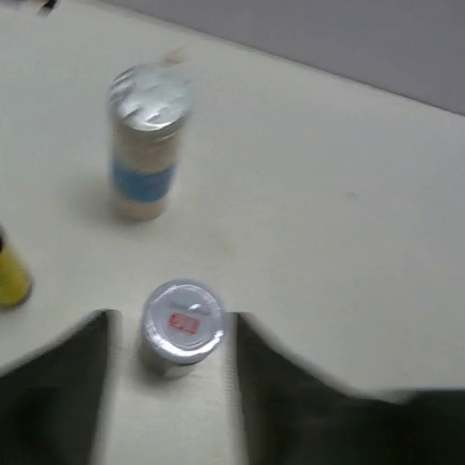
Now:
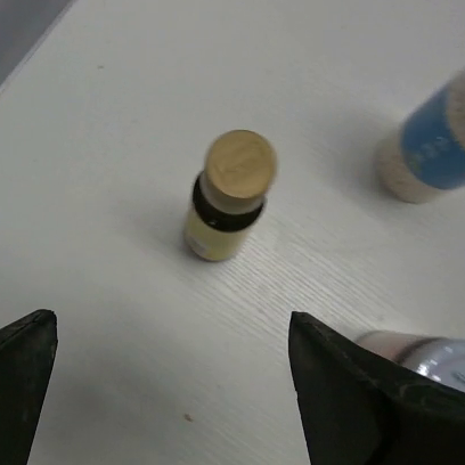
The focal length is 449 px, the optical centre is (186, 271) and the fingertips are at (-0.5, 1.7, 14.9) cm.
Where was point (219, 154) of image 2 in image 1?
out of view
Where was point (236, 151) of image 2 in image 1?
out of view
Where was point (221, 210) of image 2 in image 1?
out of view
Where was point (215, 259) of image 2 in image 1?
[13, 301]
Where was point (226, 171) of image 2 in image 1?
out of view
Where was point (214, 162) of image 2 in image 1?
out of view
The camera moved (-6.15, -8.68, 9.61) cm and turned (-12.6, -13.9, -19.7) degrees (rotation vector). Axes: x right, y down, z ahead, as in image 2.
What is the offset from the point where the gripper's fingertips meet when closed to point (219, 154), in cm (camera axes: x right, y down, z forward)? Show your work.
Match in image 1: out of view, so can't triangulate
Estimated depth ≈ 17.1 cm
Right of the camera = (x − centre x) × depth / focal length = (219 − 186) × 17.1 / 449 = 1.3 cm
Down from the camera = (y − centre y) × depth / focal length = (154 − 271) × 17.1 / 449 = -4.5 cm
From the fingertips = (right, down, depth) − fingertips = (1.3, -4.5, 17.1) − (-0.5, 1.7, 14.9) = (1.8, -6.2, 2.2) cm
Between the fingers? no
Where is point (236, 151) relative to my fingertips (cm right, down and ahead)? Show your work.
Match in image 1: out of view, so can't triangulate
Estimated depth ≈ 17.1 cm
Right of the camera = (x − centre x) × depth / focal length = (236 − 186) × 17.1 / 449 = 1.9 cm
Down from the camera = (y − centre y) × depth / focal length = (151 − 271) × 17.1 / 449 = -4.6 cm
From the fingertips = (right, down, depth) − fingertips = (1.9, -4.6, 17.1) − (-0.5, 1.7, 14.9) = (2.4, -6.3, 2.2) cm
Between the fingers? no
